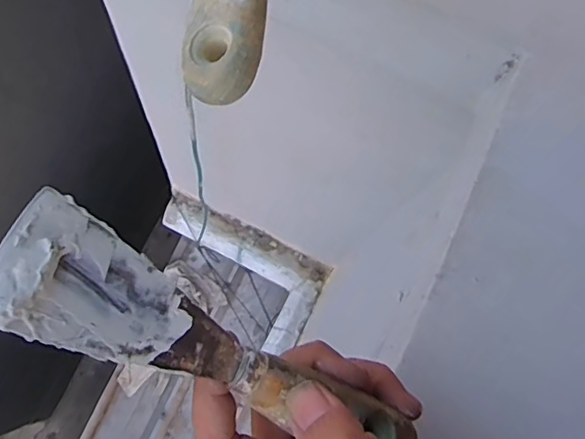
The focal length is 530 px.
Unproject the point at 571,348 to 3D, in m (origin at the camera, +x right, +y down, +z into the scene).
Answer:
(0.152, 0.071, 0.310)

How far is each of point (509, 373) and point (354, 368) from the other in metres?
0.118

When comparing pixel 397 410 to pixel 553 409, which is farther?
pixel 553 409

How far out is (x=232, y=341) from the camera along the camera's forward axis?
0.196 m

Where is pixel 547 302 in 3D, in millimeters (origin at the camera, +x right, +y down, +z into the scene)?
(143, 47, 316)

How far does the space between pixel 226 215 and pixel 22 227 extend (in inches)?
42.26

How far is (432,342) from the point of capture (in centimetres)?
29.1

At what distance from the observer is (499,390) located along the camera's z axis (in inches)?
11.49

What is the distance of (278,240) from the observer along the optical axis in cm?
124.4

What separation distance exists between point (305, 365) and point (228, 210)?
102.2 centimetres

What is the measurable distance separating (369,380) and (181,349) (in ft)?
0.275

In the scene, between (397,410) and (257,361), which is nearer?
(257,361)

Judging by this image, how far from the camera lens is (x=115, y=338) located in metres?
0.171

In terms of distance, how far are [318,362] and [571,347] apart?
0.557ft

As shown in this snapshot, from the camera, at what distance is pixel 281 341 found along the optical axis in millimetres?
1165

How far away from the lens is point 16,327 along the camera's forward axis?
15.5 cm

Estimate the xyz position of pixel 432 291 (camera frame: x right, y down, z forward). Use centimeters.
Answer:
(7.6, 3.9, 30.2)

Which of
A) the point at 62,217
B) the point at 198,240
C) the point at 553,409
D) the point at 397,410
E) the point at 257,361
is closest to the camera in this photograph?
the point at 62,217

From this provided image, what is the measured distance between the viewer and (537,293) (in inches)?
12.47

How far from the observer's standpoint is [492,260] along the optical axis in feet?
1.034

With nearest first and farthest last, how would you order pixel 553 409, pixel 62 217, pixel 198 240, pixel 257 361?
pixel 62 217 < pixel 257 361 < pixel 553 409 < pixel 198 240

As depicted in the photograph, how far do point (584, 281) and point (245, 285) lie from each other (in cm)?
196.1
